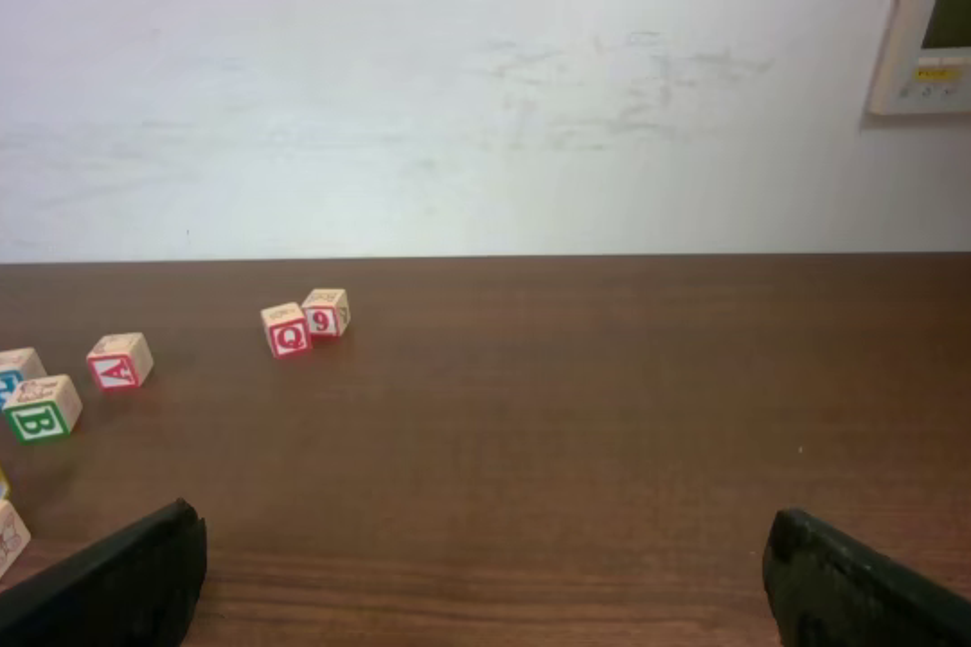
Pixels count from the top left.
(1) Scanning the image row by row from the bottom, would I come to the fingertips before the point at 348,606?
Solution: no
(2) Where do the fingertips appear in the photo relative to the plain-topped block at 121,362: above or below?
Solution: below
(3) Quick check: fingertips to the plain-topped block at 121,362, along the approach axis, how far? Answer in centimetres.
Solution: 29.7 centimetres
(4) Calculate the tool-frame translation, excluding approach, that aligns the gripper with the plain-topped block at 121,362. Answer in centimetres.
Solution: left by 26.4 centimetres, then down by 13.0 centimetres
